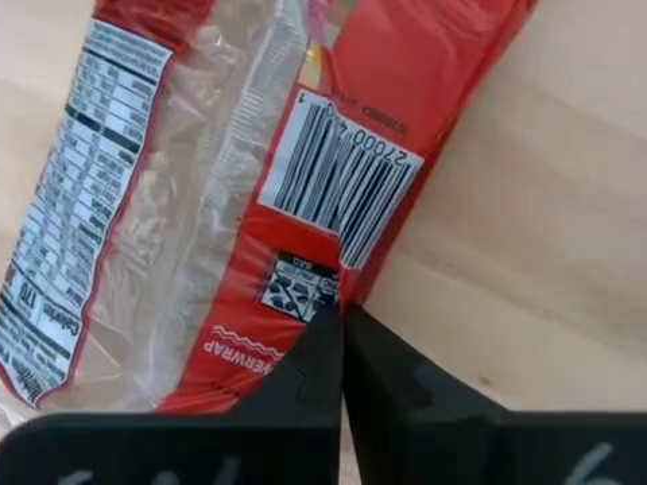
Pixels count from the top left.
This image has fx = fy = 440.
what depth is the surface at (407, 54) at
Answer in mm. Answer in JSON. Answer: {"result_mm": 95}
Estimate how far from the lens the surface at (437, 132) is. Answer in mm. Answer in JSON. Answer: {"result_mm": 97}
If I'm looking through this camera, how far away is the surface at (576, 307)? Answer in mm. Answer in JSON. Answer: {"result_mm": 100}
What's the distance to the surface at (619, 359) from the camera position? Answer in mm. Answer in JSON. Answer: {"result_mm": 99}
